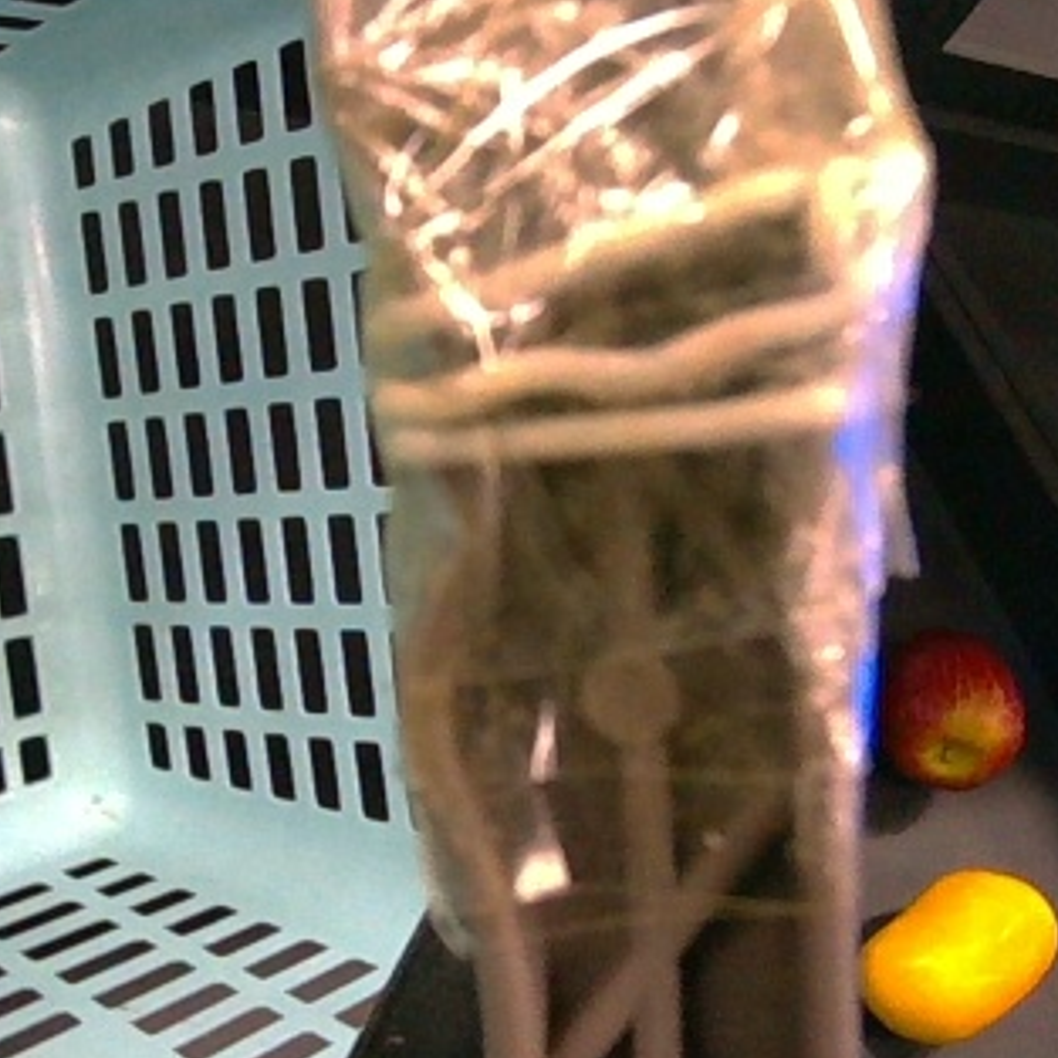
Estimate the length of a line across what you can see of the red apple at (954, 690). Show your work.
Real span ≈ 8.9 cm
Opposite edges: (954, 633), (954, 789)
Span in the image = 789 - 633 = 156 px
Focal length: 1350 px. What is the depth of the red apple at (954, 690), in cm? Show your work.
Distance from the camera = focal length × real span / span in the image = 1350 × 8.9 / 156 = 77.0 cm
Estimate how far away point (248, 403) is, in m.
0.313
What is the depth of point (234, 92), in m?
0.297
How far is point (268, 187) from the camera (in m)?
0.296
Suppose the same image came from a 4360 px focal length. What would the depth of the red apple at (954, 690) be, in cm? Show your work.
Distance from the camera = focal length × real span / span in the image = 4360 × 8.9 / 156 = 248.7 cm
